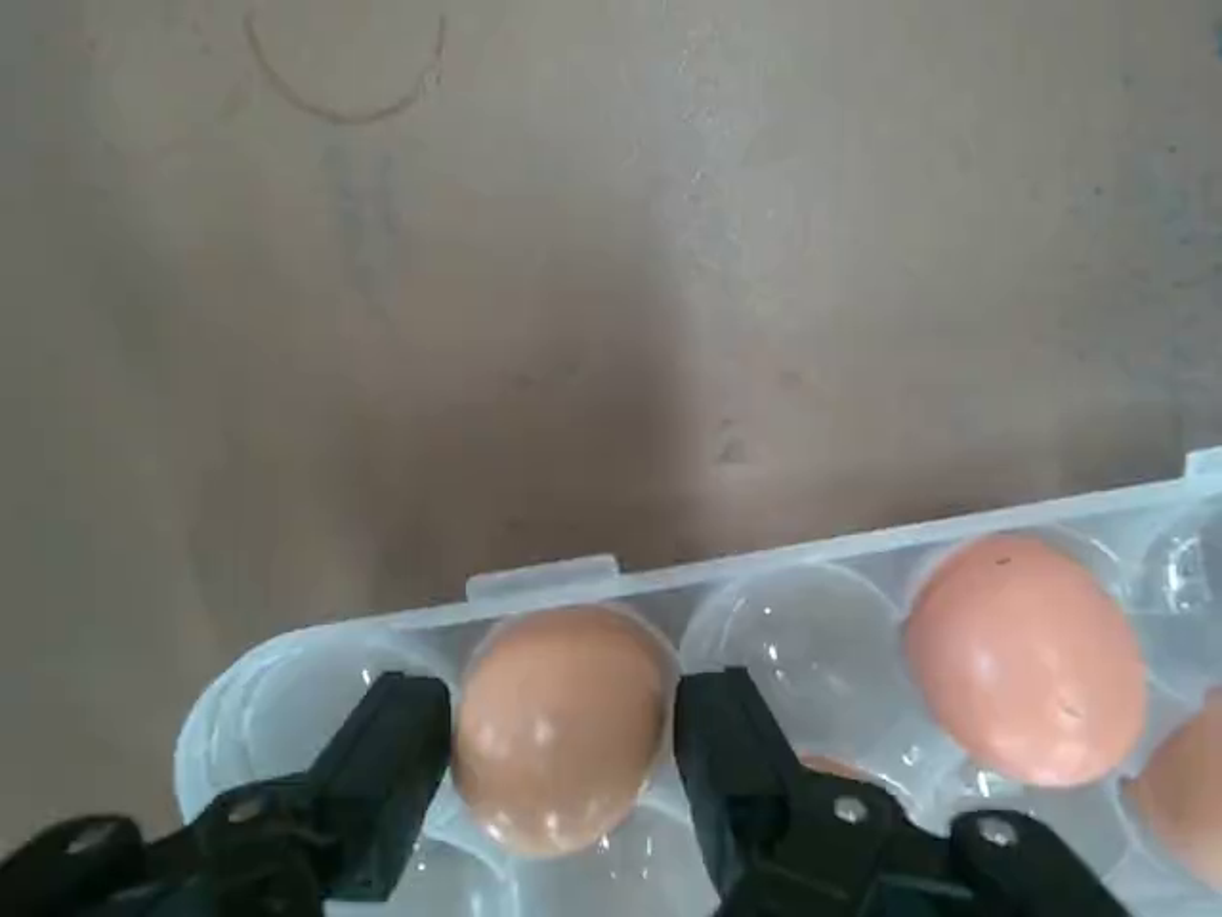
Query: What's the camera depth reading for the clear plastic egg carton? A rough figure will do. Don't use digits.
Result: sixteen centimetres
